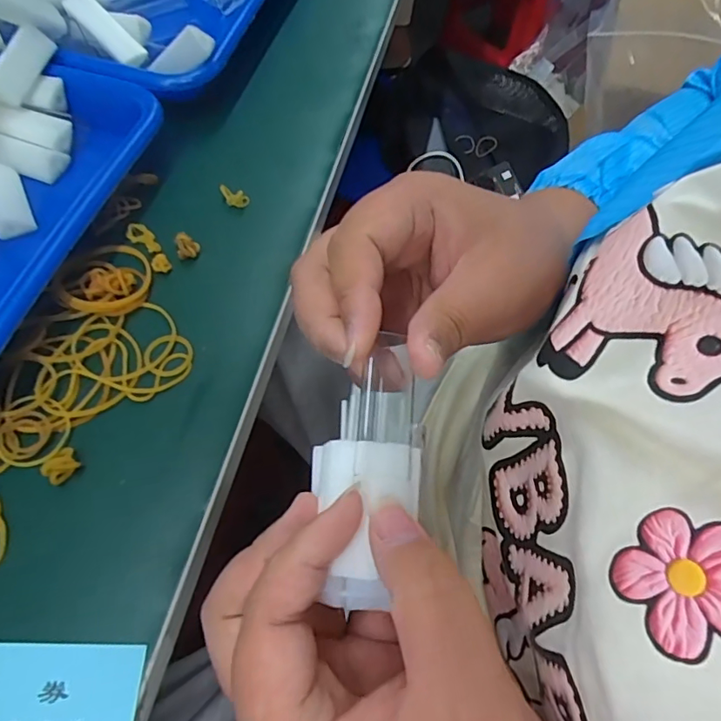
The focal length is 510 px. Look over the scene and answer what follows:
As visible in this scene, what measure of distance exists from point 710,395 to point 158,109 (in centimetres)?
29.5

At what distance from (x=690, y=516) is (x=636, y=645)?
37 millimetres

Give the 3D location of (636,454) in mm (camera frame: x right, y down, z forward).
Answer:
(83, 28, 155)

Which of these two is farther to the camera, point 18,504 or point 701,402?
point 18,504

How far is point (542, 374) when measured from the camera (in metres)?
0.175

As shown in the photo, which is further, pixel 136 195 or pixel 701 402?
pixel 136 195

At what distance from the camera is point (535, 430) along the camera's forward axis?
196 millimetres

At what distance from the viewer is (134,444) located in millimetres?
221

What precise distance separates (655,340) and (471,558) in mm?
140

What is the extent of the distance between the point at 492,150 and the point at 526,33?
3.210 feet

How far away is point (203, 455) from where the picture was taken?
22.3cm

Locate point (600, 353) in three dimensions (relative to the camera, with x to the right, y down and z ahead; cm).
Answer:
(7.6, -0.2, 16.3)

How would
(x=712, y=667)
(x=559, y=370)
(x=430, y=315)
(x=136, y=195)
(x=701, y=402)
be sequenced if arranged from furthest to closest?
(x=136, y=195) > (x=430, y=315) > (x=559, y=370) > (x=701, y=402) > (x=712, y=667)

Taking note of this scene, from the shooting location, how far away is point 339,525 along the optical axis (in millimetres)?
158

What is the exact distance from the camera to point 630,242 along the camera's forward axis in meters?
0.169

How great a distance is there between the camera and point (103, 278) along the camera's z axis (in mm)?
244

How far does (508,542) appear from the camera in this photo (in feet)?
0.671

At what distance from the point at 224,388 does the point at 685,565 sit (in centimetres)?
18.3

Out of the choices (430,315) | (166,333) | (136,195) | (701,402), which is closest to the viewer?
(701,402)

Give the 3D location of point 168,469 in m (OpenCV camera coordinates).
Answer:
(-0.082, 0.047, 0.219)

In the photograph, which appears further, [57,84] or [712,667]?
[57,84]

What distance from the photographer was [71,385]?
8.98 inches

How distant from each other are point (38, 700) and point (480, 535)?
182 mm
